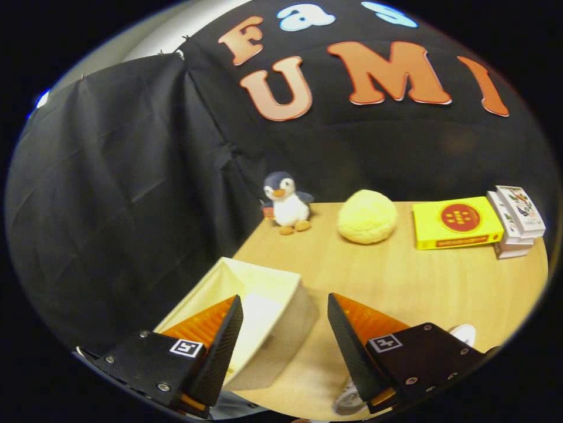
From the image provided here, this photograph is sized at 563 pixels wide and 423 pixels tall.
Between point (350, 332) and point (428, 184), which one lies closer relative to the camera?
point (350, 332)

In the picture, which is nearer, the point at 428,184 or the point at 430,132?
the point at 430,132

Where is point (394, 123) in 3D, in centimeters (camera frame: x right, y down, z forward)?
(37.3, -34.0, 49.8)

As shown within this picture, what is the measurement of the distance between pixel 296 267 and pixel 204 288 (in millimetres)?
268

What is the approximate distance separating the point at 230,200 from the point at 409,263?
2.997 ft

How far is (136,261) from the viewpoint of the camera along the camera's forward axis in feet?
2.115

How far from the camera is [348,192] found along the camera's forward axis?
770 mm

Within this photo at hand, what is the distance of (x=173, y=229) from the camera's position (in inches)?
31.83

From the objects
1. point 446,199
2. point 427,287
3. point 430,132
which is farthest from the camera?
point 446,199

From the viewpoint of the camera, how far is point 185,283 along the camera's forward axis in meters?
0.827

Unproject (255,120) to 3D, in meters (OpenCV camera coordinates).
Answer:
(-0.118, -0.479, 0.783)

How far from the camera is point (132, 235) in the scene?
25.28 inches

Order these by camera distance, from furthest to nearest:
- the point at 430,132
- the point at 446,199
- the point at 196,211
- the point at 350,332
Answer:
the point at 196,211
the point at 446,199
the point at 430,132
the point at 350,332

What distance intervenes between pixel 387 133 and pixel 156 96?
1050 mm

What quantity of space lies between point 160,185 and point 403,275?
0.970 m

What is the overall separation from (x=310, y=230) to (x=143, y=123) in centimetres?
91.5

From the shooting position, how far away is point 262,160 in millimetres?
917

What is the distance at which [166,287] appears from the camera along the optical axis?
74.1 cm

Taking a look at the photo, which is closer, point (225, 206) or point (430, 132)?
point (430, 132)

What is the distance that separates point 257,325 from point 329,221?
433 mm

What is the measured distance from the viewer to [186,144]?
0.829 meters

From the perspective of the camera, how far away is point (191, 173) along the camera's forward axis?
0.882 metres

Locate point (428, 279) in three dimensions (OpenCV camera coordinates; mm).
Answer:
(340, 176, 321)
